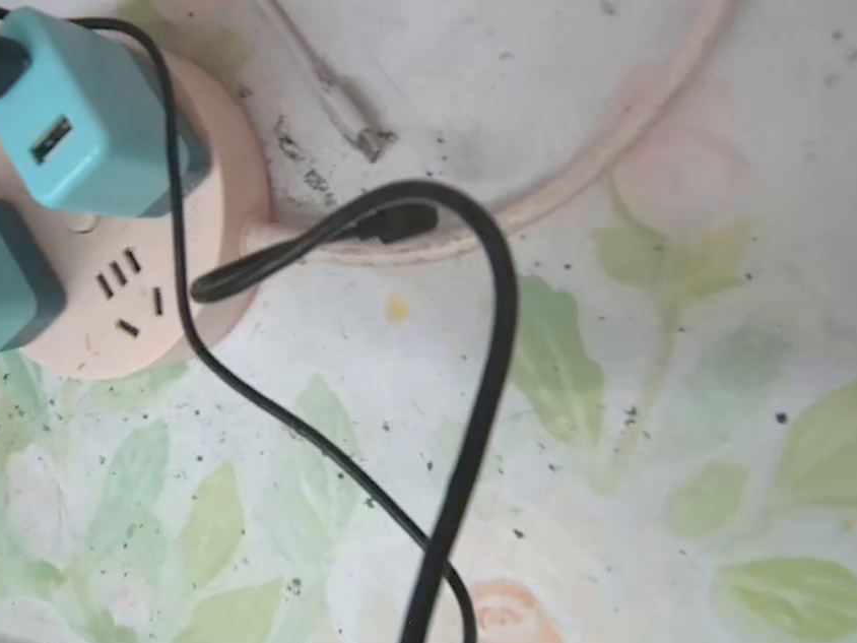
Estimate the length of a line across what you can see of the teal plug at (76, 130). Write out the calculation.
True span: about 4.2 cm
Endpoints: (76, 25), (76, 212)
Span in pixels = 212 - 25 = 187 px
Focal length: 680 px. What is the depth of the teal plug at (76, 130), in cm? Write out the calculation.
Distance from the camera = focal length * true span / span in pixels = 680 * 4.2 / 187 = 15.3 cm
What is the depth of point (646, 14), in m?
0.183
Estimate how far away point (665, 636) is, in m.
0.195
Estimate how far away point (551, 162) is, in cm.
19.4
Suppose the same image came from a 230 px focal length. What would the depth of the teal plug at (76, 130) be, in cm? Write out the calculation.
Distance from the camera = focal length * true span / span in pixels = 230 * 4.2 / 187 = 5.2 cm
